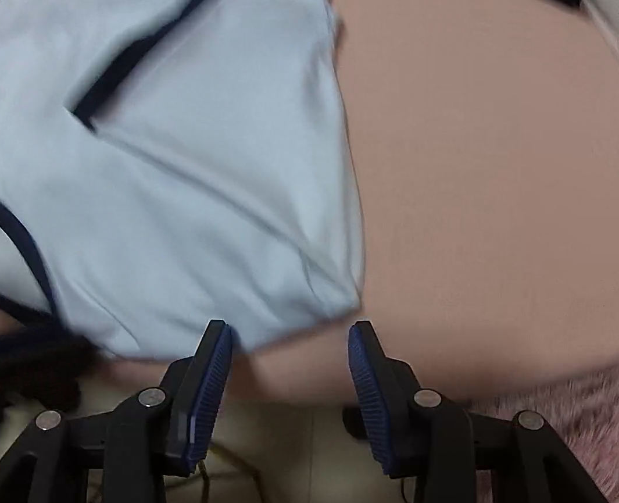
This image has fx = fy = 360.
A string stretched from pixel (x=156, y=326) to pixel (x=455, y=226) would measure 5.6 in.
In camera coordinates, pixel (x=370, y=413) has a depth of 3.2 in.
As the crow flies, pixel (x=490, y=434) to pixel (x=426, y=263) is 3.9 in.
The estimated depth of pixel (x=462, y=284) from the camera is 6.1 in.
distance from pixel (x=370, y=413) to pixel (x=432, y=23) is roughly 8.9 in
